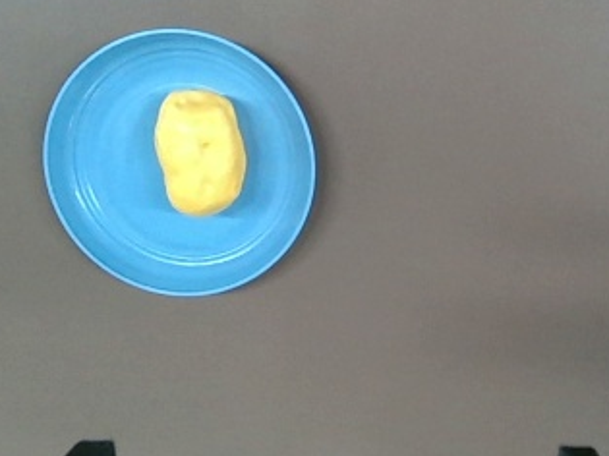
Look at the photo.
(1) Would a ruler show the blue plate as wider than 14cm? Return a boolean.
Solution: true
(2) What's the distance to the blue plate from the camera position? A rough figure will do.
Solution: Around 56cm.
